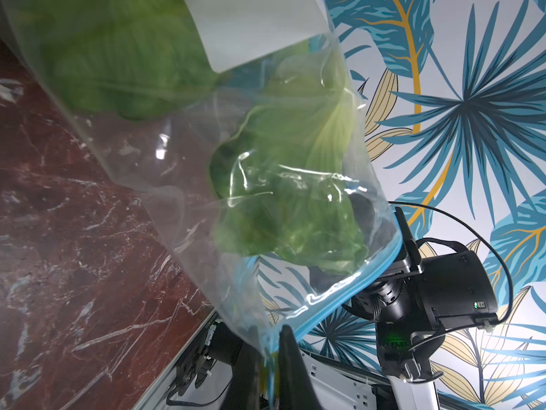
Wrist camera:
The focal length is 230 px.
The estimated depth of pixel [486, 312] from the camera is 22 cm.
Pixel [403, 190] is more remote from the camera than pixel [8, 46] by 49 cm.
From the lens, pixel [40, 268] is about 17 cm away.
